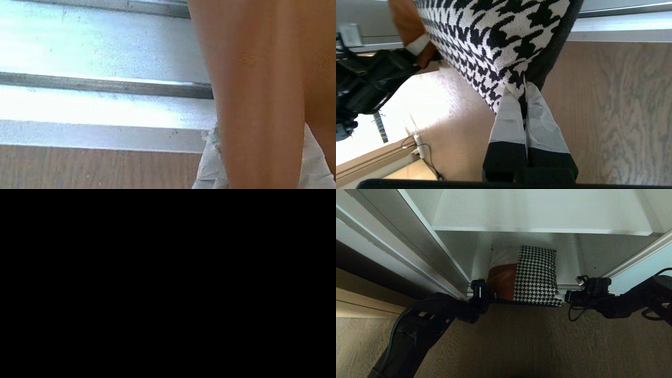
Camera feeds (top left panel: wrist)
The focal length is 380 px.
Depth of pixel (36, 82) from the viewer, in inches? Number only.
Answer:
8.2
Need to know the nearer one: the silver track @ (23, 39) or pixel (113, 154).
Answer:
silver track @ (23, 39)
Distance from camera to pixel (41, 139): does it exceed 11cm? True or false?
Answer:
True.
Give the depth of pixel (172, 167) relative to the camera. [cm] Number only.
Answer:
27.3
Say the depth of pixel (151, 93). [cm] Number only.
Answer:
21.0
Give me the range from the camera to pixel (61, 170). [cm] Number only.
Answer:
27.2
